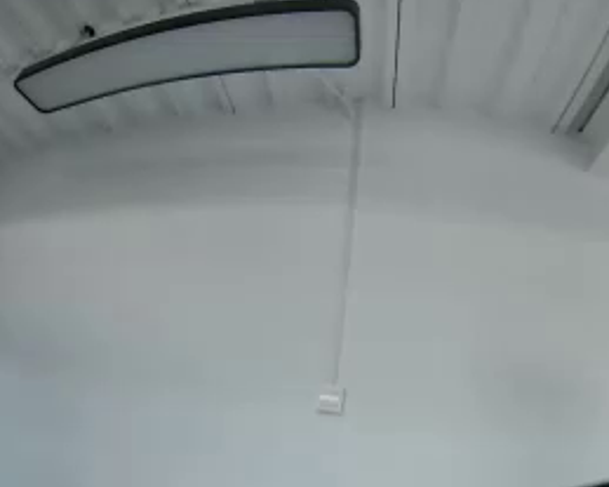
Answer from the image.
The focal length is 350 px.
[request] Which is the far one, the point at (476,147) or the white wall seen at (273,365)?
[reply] My answer is the point at (476,147).
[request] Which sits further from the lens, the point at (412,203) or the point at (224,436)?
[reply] The point at (412,203), it's more distant.
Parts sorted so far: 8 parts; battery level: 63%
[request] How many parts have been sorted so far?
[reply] 8 parts
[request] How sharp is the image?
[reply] The image is rather soft and blurry, with little fine detail.
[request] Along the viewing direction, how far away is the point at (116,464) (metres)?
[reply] The depth is 1.07 m.
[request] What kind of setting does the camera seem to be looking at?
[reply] It is looking up at a plain wall and ceiling inside a building.
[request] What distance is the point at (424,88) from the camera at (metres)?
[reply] That's 1.52 m.
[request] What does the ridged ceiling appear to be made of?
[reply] Corrugated metal
